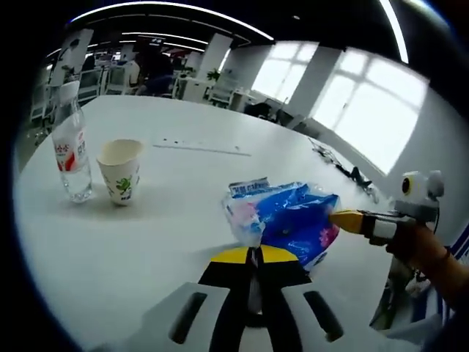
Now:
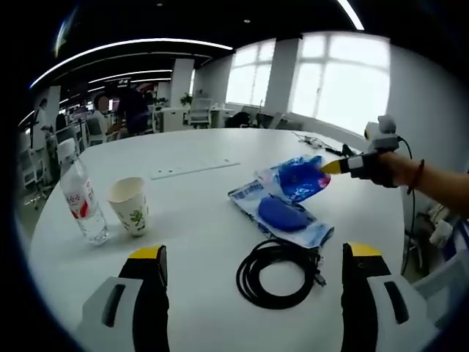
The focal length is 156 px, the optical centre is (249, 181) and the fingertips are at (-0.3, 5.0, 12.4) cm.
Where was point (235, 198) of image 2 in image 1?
[234, 195]
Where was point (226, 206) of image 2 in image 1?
[221, 199]
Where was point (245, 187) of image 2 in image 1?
[249, 182]
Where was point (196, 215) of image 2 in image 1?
[187, 199]
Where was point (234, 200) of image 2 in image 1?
[231, 197]
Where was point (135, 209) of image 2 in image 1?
[123, 177]
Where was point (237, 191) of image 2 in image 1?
[240, 185]
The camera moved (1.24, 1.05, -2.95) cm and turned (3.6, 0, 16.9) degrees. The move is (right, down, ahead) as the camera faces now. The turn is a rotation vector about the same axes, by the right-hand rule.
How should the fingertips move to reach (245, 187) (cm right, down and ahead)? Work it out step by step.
Match in image 1: (249, 182)
Lens distortion: small
With the camera's turn undone = (249, 182) rotated by (-3.6, 0, -16.9) degrees = (251, 192)
Parallax in x = 251 − 245 = 6 px, too small to triangulate
Depth by eye ≈ 35.1 cm
Right of the camera ≈ -1.1 cm
Down from the camera ≈ 1.4 cm
Offset = (right, down, depth) − fingertips = (-1.1, 1.4, 35.1) − (-0.3, 5.0, 12.4) = (-0.8, -3.6, 22.7) cm
Between the fingers? no
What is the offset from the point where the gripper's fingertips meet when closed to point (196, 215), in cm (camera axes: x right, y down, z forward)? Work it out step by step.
Match in image 1: (187, 199)
Lens distortion: small
With the camera's turn undone = (187, 199) rotated by (-3.6, 0, -16.9) degrees = (196, 226)
Parallax in y = 226 − 215 = 11 px
Pixels from centre = 226 − 181 = 45 px
Depth = (focal length × move down − pixels from centre × move ahead) ÷ parallax = (156 × 1.05 − 45 × (-2.95)) ÷ 11 = (163.8 − (-132.75)) ÷ 11 = 296.55 ÷ 11 = 27.0 cm
Right of the camera ≈ -9.9 cm
Down from the camera ≈ 6.4 cm
Offset = (right, down, depth) − fingertips = (-9.9, 6.4, 27.0) − (-0.3, 5.0, 12.4) = (-9.6, 1.4, 14.6) cm
Between the fingers? no
